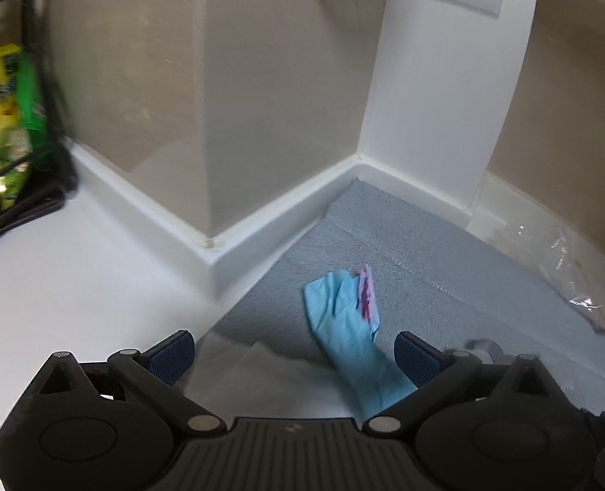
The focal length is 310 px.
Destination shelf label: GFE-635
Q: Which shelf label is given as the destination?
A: GFE-635
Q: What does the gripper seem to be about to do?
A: Pick up or handle a cloth
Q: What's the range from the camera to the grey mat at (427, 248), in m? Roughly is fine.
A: About 0.30 m.
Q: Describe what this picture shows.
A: A black two-fingered gripper reaches toward a crumpled light blue cloth-like item with a pink and purple edge, lying on a grey surface beside white ledges and beige panels.
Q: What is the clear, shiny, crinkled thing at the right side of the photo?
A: A piece of clear plastic, like a bag or wrapper
